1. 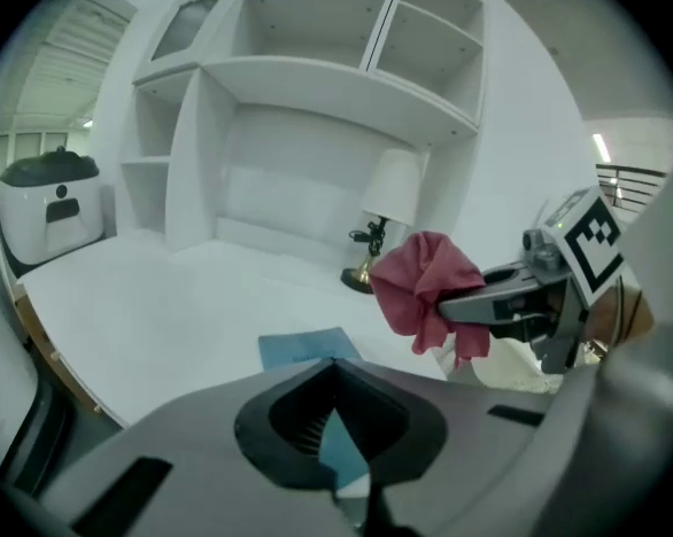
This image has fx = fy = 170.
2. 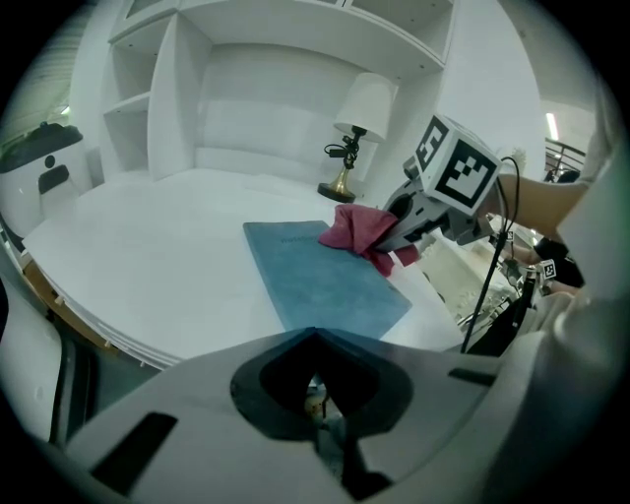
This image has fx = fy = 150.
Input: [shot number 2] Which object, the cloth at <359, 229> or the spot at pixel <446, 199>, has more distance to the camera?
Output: The cloth at <359, 229>.
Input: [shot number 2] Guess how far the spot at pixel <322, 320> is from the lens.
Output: Approximately 125 mm.
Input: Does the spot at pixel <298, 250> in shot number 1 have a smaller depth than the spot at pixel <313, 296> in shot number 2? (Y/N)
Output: N.
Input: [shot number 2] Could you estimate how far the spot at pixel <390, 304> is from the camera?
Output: Approximately 160 mm.
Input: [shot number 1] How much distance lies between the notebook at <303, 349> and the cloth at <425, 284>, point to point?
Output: Approximately 198 mm.
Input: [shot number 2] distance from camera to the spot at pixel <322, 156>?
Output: Approximately 524 mm.
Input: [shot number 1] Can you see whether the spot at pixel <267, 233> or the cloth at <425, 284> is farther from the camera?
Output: The spot at pixel <267, 233>.
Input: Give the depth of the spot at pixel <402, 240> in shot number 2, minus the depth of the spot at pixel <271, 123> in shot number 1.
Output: -296 mm.
